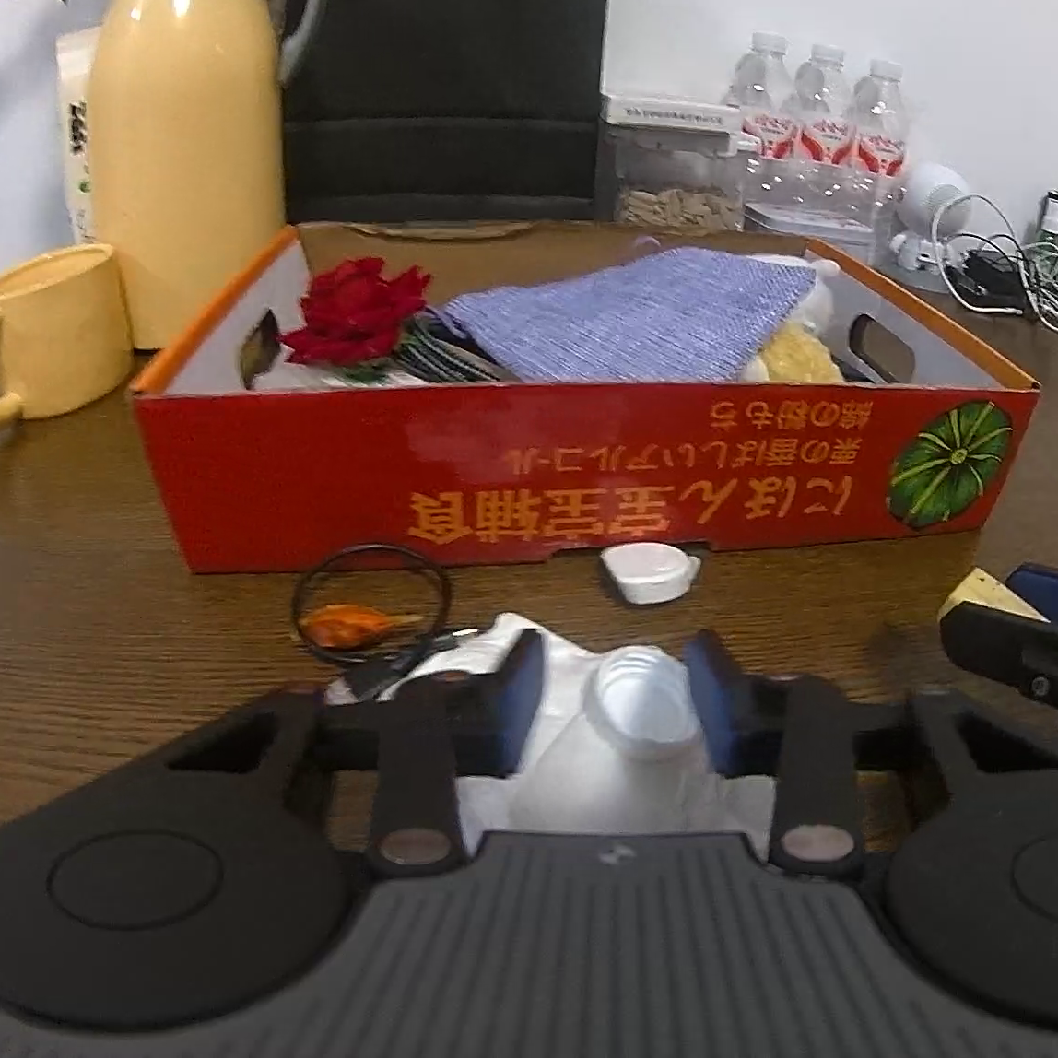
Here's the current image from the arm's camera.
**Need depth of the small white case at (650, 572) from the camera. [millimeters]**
216 mm

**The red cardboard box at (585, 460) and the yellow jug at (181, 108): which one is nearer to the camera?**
the red cardboard box

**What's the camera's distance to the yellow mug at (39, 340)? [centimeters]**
26.7 cm

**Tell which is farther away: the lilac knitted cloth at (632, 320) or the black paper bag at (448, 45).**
the black paper bag

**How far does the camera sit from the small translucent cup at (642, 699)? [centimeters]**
16.3 cm

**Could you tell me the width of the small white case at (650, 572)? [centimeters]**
3.1 cm

